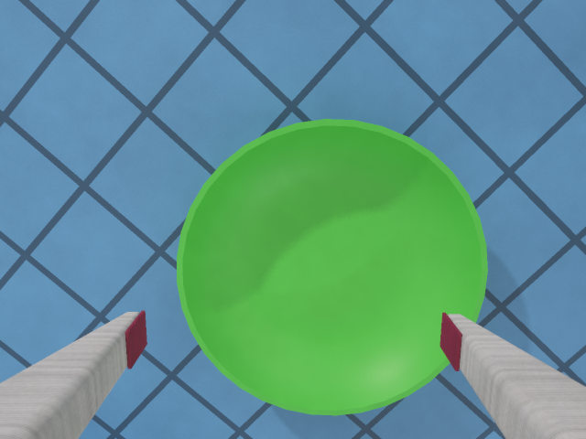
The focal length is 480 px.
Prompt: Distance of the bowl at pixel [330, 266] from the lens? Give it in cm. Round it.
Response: That's 26 centimetres.

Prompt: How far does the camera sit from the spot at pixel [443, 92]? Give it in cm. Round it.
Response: Somewhere near 25 centimetres.

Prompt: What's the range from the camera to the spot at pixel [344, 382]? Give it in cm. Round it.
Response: 26 centimetres.

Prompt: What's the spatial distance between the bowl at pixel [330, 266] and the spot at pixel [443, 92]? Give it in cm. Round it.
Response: ~11 centimetres

